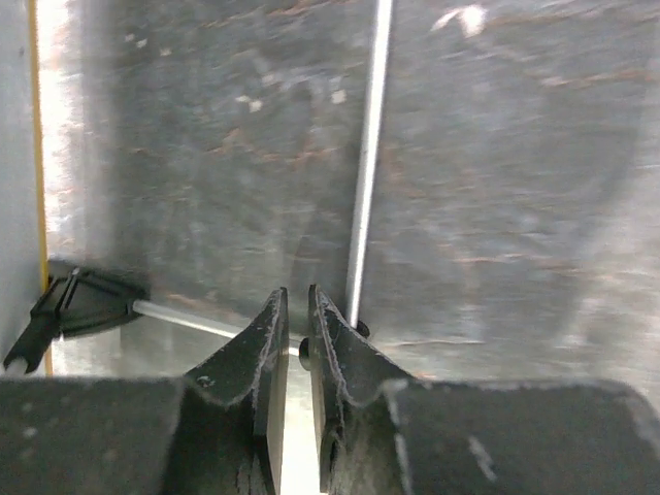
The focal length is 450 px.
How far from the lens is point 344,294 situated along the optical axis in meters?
0.149

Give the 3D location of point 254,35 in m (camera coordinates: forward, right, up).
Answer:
(0.149, -0.026, 0.072)

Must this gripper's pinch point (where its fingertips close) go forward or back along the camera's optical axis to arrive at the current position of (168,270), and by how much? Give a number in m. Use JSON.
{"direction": "forward", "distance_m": 0.033}

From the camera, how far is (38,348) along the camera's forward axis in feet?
0.551

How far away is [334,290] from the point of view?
15.0cm

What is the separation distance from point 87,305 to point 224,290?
0.070 metres

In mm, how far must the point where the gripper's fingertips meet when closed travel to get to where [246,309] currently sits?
29

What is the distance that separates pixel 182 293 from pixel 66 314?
0.056 m

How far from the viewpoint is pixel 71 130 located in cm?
19.7

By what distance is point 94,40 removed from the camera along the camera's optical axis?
7.17 inches

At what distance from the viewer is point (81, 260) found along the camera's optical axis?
0.207 metres

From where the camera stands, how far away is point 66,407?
0.105ft

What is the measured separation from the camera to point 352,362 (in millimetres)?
86

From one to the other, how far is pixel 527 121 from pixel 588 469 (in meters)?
0.105

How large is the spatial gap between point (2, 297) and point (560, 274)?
18.5cm

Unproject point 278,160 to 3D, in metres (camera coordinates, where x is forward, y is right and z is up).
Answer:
(0.152, -0.018, 0.030)

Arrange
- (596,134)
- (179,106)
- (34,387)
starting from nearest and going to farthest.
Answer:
1. (34,387)
2. (596,134)
3. (179,106)

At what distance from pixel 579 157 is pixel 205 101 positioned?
12.2 cm

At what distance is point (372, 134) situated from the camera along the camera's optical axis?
0.137m

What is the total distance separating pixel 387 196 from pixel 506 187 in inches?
1.32

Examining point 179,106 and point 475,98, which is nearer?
point 475,98

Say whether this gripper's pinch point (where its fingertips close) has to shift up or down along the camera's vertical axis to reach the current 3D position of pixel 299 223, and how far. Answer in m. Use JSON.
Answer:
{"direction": "up", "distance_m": 0.026}

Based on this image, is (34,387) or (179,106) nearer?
(34,387)

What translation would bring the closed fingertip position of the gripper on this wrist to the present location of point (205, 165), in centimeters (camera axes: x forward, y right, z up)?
(1.7, -3.7, 4.8)

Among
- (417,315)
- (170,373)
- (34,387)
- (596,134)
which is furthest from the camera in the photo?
(170,373)

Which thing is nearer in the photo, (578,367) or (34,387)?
(34,387)

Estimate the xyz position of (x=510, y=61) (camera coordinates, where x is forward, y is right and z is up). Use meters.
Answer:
(0.118, 0.047, 0.048)
